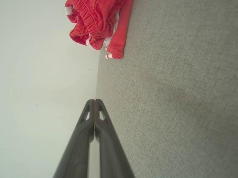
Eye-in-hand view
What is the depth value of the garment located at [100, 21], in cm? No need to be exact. ~20 centimetres
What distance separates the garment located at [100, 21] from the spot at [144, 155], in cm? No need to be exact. ~20 centimetres
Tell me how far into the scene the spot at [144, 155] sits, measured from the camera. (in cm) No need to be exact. ~17 centimetres
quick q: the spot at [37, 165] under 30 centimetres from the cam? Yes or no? no
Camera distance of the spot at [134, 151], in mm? ~191 millimetres
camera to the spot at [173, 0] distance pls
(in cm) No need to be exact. ~13 centimetres
